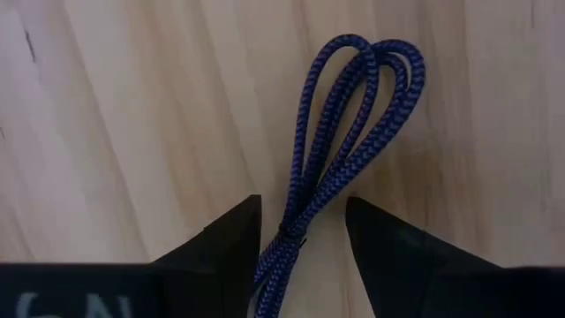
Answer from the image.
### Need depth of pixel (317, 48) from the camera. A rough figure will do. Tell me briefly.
Close to 8 cm.

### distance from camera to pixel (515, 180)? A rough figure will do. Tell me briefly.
The depth is 8 cm.

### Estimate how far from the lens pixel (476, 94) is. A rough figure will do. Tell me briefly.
Roughly 8 cm.

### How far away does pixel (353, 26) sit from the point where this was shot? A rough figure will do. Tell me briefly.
It's about 8 cm away.

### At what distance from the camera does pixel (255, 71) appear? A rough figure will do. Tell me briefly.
9 cm, roughly.

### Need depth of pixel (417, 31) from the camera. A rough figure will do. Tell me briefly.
It's about 8 cm away.

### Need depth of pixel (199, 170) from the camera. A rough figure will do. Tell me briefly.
The camera is 10 cm from pixel (199, 170).

